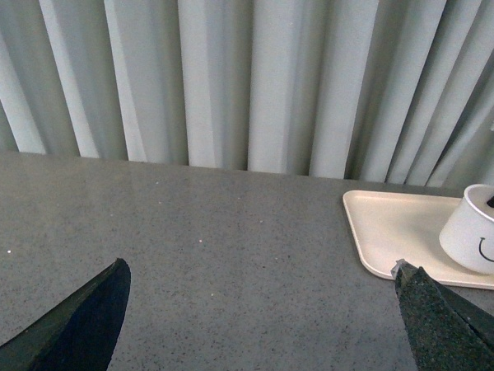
How far does the TCP still need to travel forward to reach the level of the mug @ <467, 234>? Answer: 0.25 metres
I need to line up with the mug @ <467, 234>. How far sideways? Answer: 0.29 metres to the right
